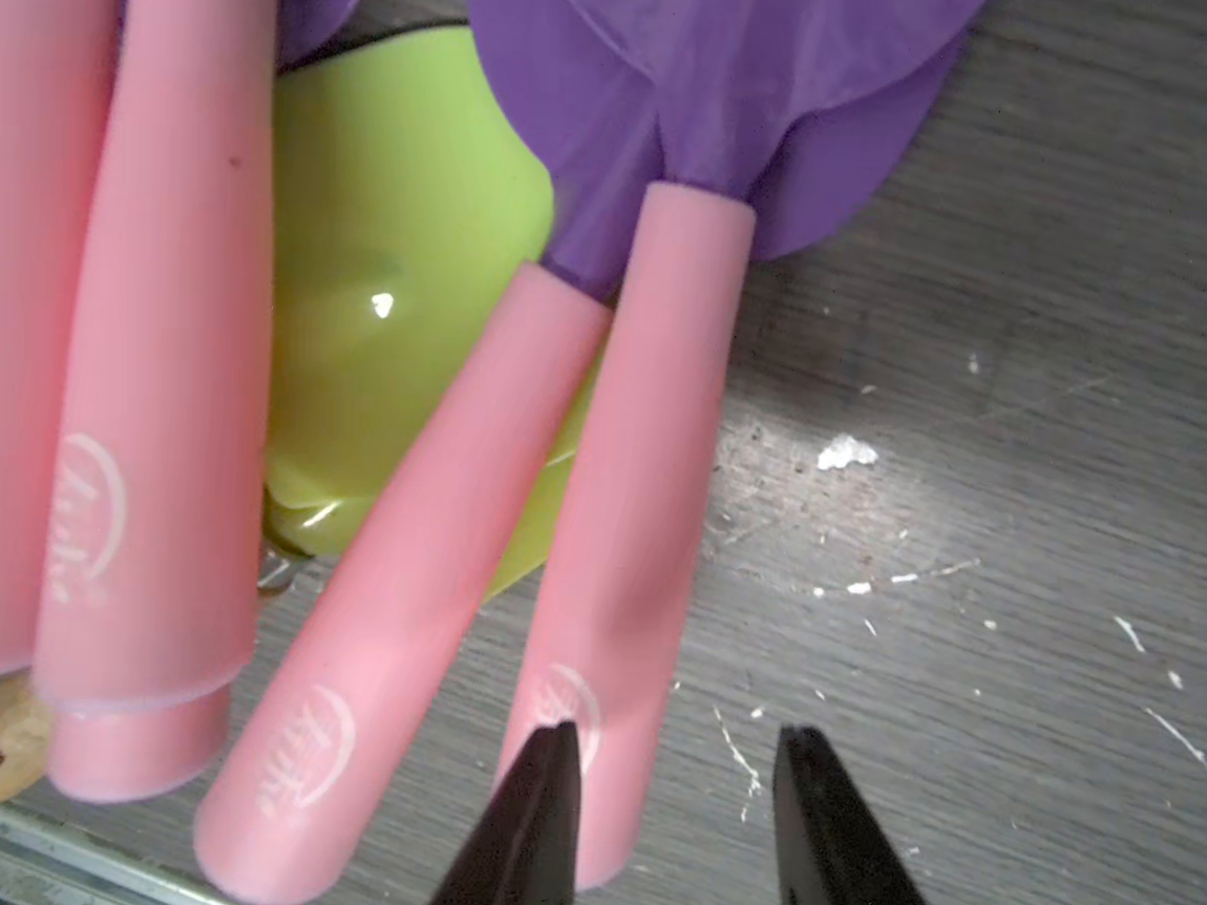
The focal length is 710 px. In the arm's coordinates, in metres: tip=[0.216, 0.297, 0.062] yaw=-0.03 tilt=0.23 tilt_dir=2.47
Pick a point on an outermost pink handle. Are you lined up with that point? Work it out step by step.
Outermost pink handle: pixel (644, 466)
Going straight down, the gripper lands at: (743, 543)
Offset right in the image ≈ -0.011 m
Offset up in the image ≈ 0.034 m
Image right, in the arm's axes = (cos(yaw), sin(yaw)) = (cos(-0.03), sin(-0.03)) = (1.000, -0.030)
Image up, in the arm's axes = (-sin(yaw), cos(yaw)) = (0.030, 1.000)
Move = offset right × image right + offset up × image up = -0.011 × (1.000, -0.030) + 0.034 × (0.030, 1.000) = (-0.010, 0.034) m
Target = tip + move = (0.216, 0.297) + (-0.010, 0.034) = (0.206, 0.331) m
Distance to move = √((-0.010)² + 0.034²) = 0.035 m
Lined up (within 0.02 m)? 0.035 ≥ 0.02, so no
